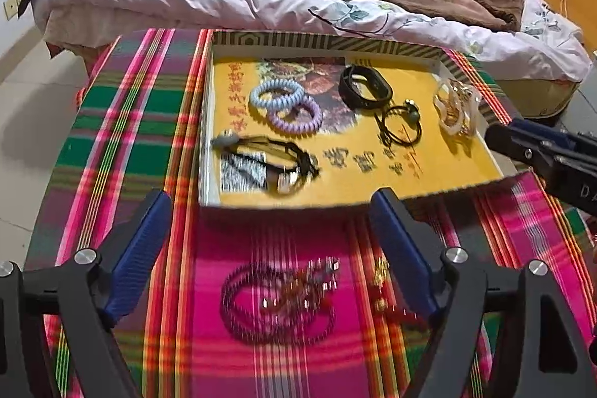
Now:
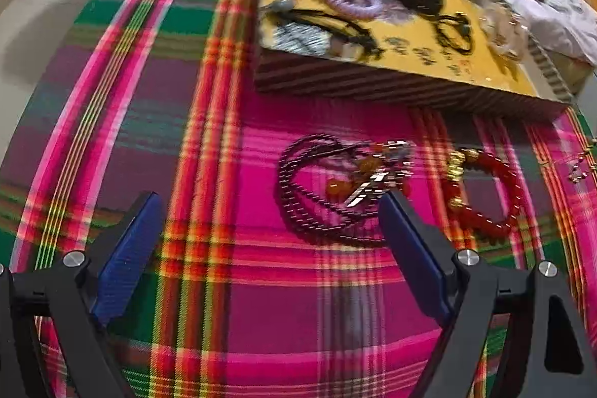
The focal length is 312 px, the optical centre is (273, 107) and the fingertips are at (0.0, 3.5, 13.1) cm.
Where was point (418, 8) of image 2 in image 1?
[363, 106]
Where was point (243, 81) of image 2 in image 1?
[194, 218]
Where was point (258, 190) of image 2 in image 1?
[208, 309]
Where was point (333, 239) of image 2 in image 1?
[267, 342]
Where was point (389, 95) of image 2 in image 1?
[321, 217]
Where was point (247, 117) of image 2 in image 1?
[198, 250]
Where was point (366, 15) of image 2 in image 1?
[308, 131]
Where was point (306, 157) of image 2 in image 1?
[245, 282]
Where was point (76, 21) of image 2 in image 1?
[58, 161]
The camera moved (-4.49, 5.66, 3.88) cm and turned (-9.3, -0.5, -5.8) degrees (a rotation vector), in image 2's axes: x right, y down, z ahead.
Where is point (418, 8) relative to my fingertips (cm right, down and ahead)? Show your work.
Match in image 1: (363, 106)
Lens distortion: too large to triangulate
Depth by eye ≈ 28.1 cm
Right of the camera ≈ 14.7 cm
Down from the camera ≈ -10.0 cm
Offset = (right, down, depth) − fingertips = (14.7, -10.0, 28.1) − (0.0, 3.5, 13.1) = (14.7, -13.5, 15.0) cm
Would closing now pinch that exact spot? no
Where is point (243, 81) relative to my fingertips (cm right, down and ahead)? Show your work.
Match in image 1: (194, 218)
Lens distortion: too large to triangulate
Depth by eye ≈ 19.0 cm
Right of the camera = (x − centre x) × depth / focal length = (243 − 273) × 19.0 / 312 = -1.8 cm
Down from the camera = (y − centre y) × depth / focal length = (81 − 107) × 19.0 / 312 = -1.6 cm
Offset = (right, down, depth) − fingertips = (-1.8, -1.6, 19.0) − (0.0, 3.5, 13.1) = (-1.8, -5.1, 5.9) cm
Would closing now pinch that exact spot? no
